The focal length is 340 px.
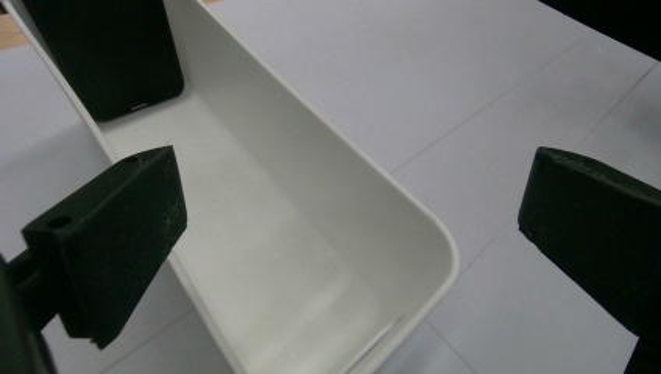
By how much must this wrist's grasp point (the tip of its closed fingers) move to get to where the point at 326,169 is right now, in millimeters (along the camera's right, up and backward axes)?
(-7, 6, -82)

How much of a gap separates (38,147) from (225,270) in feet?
0.563

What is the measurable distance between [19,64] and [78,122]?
0.093 m

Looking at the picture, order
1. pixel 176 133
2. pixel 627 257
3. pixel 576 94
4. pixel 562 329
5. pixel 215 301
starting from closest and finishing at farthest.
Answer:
pixel 627 257 < pixel 215 301 < pixel 562 329 < pixel 176 133 < pixel 576 94

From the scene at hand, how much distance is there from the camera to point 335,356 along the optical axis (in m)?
0.193

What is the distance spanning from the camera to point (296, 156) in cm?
20.9

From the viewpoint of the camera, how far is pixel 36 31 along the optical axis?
0.209 metres

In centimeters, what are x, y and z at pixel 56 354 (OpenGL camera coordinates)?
(-14.2, -8.7, -17.5)

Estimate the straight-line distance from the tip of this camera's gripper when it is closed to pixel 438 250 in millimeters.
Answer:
65

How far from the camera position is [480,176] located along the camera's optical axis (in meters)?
0.299

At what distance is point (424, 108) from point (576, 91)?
21.6 centimetres

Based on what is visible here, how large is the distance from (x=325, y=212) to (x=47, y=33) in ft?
0.669

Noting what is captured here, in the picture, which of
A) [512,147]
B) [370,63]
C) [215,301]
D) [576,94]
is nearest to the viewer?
[215,301]

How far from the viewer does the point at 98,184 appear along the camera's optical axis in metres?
0.067

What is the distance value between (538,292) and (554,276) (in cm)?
2.3

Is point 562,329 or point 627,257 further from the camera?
point 562,329

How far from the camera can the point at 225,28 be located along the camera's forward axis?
0.205 m

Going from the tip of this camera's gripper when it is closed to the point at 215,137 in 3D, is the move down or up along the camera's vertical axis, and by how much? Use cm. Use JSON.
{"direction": "up", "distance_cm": 3.5}

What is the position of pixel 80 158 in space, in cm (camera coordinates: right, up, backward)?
(-18.2, 2.1, -24.5)

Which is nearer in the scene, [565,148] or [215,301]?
[215,301]

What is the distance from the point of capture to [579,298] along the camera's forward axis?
245 mm

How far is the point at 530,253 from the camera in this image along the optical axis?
0.261 meters

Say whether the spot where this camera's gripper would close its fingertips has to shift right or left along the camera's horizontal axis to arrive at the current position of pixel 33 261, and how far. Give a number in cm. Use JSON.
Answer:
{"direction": "left", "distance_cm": 5.2}

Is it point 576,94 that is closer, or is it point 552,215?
point 552,215

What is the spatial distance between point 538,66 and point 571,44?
0.338 ft

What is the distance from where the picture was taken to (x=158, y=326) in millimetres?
190

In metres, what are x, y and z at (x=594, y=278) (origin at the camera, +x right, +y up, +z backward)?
(0.056, -0.019, -0.072)
